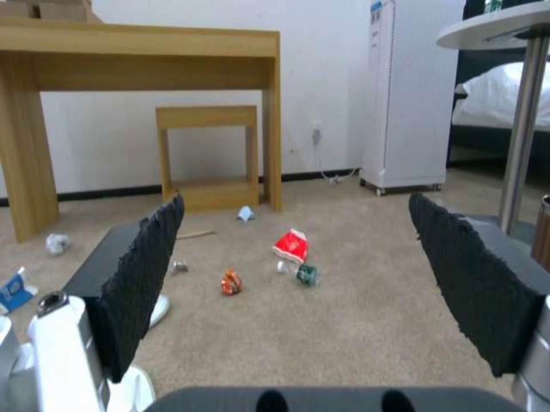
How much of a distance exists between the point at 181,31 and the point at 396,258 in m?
1.33

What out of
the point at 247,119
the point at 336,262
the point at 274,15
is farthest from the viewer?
the point at 274,15

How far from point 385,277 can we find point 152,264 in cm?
110.6

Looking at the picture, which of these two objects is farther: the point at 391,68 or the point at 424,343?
the point at 391,68

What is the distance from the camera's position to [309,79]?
2241 millimetres

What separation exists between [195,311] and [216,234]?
0.54m

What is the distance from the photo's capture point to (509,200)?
1228 mm

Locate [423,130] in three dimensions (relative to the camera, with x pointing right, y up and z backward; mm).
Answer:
(1027, 399, -1899)

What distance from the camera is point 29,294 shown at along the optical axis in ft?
3.16

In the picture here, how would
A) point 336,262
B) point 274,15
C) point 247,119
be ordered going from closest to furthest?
1. point 336,262
2. point 247,119
3. point 274,15

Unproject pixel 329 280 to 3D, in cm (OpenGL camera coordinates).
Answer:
(20.4, -21.4, -105.4)

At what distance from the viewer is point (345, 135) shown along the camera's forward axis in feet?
7.91

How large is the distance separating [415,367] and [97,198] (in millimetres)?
2115

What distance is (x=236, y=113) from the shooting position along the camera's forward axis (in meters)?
1.67

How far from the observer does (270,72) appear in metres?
1.65

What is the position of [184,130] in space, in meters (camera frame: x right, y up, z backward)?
(-0.688, 0.430, -2.052)

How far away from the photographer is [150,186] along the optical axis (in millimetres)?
2062

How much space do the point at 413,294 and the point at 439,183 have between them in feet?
4.34

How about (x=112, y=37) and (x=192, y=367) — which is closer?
(x=192, y=367)

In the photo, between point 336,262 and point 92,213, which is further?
point 92,213

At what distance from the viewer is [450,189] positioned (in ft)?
6.84

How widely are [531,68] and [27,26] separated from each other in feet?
7.11

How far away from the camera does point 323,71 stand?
2261 millimetres
